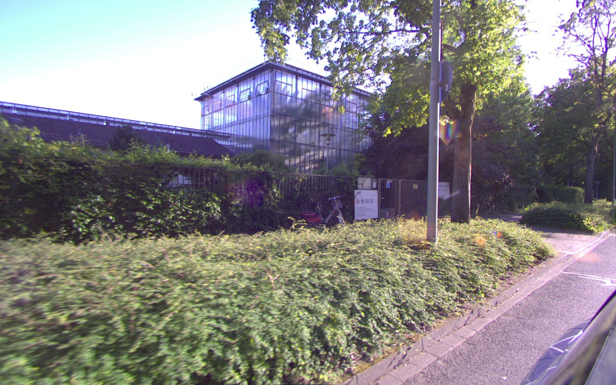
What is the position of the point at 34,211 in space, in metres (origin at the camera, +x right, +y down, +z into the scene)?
(-4.66, 0.38, 5.51)

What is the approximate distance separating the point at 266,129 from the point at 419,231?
23.5 meters

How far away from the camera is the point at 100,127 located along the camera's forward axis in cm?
2441

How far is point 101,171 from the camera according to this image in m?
5.96

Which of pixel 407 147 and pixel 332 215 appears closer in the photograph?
pixel 332 215

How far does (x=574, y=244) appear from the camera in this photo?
937cm

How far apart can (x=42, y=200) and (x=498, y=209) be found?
22.0 meters

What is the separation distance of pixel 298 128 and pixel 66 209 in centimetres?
2496

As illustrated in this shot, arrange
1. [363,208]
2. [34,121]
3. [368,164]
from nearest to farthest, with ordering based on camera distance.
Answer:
[363,208]
[368,164]
[34,121]

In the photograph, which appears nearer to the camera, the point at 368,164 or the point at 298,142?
the point at 368,164

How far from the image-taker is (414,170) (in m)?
16.6

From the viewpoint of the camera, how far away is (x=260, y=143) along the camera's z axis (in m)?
28.7

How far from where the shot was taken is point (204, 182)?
7936mm

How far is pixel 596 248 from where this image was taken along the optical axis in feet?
29.6

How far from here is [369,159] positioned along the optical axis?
21.5 meters

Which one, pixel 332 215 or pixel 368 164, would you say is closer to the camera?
pixel 332 215

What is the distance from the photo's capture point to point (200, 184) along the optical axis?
295 inches

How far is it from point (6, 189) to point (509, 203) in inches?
956

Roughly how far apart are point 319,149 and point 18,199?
2725cm

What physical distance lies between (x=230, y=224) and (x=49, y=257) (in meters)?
3.43

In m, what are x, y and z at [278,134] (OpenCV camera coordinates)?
(-2.25, -4.58, 28.16)

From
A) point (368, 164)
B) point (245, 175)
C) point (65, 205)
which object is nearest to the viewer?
point (65, 205)

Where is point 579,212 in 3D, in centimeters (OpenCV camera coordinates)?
(1152, 96, 1330)
